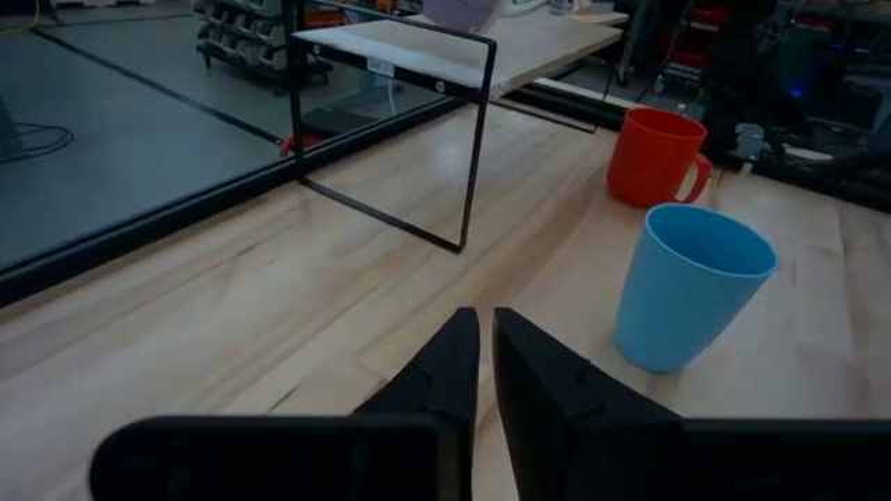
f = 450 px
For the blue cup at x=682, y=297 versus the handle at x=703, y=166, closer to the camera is the blue cup.
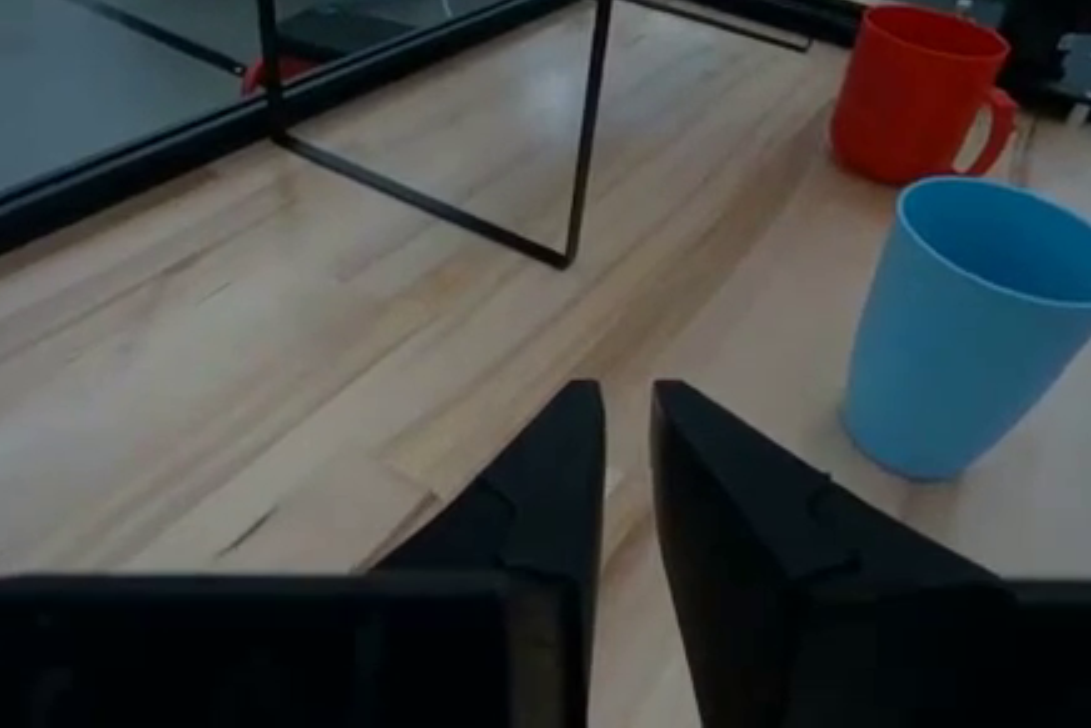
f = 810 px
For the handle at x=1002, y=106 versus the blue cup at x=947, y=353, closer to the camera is the blue cup.
